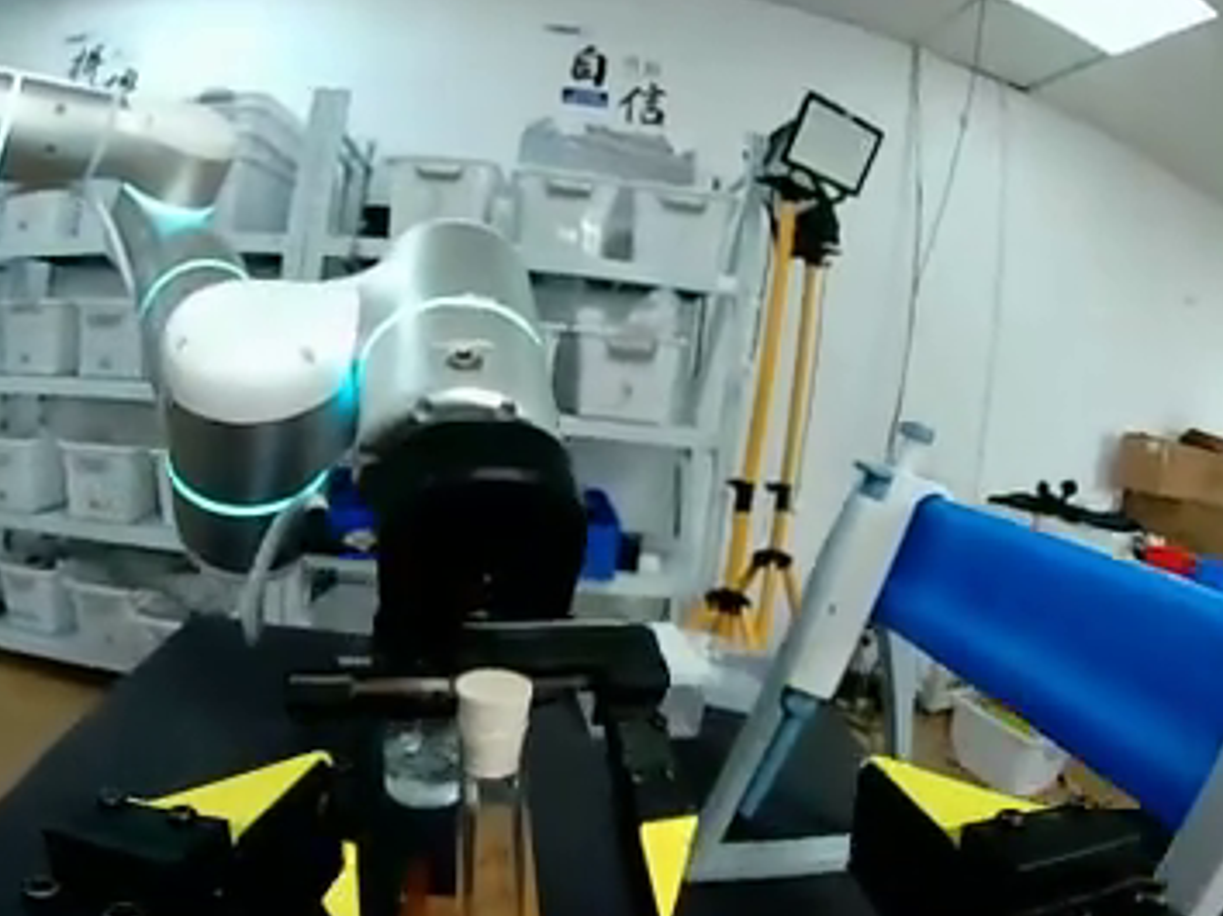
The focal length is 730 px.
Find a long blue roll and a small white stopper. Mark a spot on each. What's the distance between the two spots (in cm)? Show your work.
Long blue roll: pixel (1127, 661), depth ≈ 18.9 cm
Small white stopper: pixel (492, 696), depth ≈ 19.6 cm
Gap across the image ≈ 20.2 cm
Depth gap = 19.6 - 18.9 = 0.7 cm
Total distance = √(gap across the image² + depth gap²) = √(20.2² + 0.7²) = 20.2 cm
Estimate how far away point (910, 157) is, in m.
2.405
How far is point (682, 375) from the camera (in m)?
2.331
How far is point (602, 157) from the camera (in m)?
2.256
